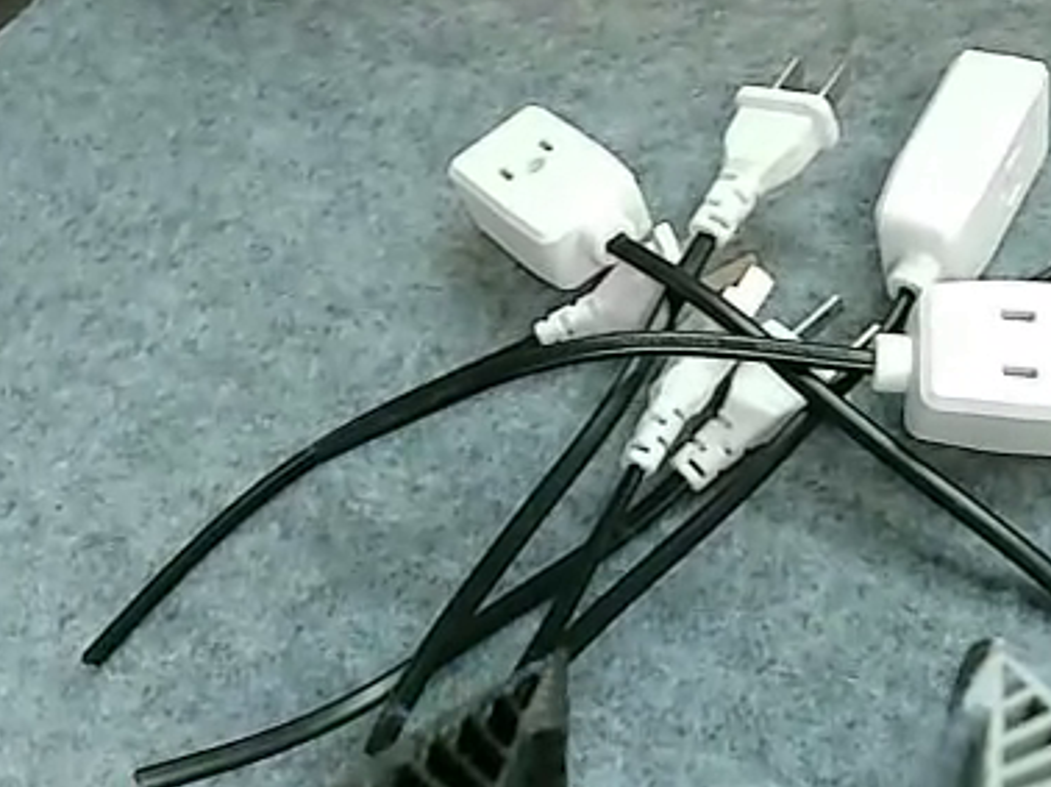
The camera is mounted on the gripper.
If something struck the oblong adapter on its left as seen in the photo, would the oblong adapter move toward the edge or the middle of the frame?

the edge

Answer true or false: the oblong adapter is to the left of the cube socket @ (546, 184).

false

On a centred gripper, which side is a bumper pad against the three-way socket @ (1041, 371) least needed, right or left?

left

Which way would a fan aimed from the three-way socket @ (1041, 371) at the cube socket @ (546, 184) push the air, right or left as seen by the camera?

left

